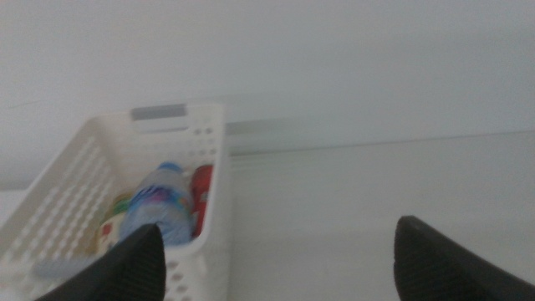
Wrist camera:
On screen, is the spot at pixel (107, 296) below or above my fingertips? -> Below
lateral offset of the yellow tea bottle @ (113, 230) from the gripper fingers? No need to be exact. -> Left by 18cm
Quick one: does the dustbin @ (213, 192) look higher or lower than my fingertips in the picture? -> Higher
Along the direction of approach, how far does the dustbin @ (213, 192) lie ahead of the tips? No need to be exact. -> 18cm
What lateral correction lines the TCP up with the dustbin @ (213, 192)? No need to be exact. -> Left by 5cm
